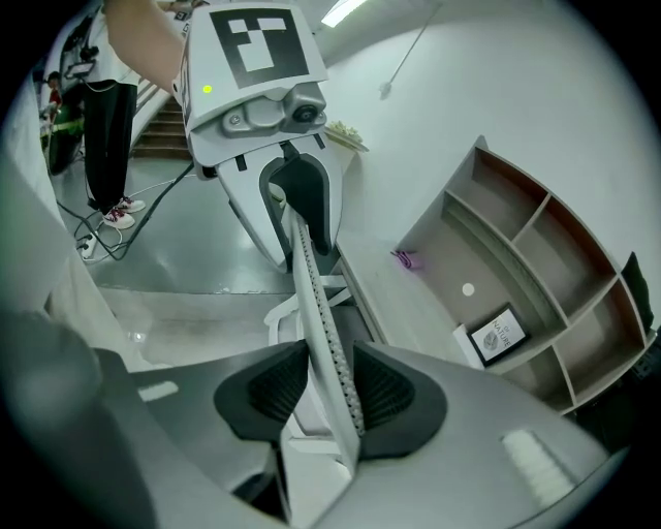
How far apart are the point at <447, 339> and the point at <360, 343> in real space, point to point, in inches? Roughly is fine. about 21 in
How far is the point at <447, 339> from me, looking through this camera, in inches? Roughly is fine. about 16 in
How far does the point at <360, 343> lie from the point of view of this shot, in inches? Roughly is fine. about 4 in
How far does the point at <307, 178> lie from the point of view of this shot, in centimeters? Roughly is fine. about 13 cm
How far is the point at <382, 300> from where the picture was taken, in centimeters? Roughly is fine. about 41 cm
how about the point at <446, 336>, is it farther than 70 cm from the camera no
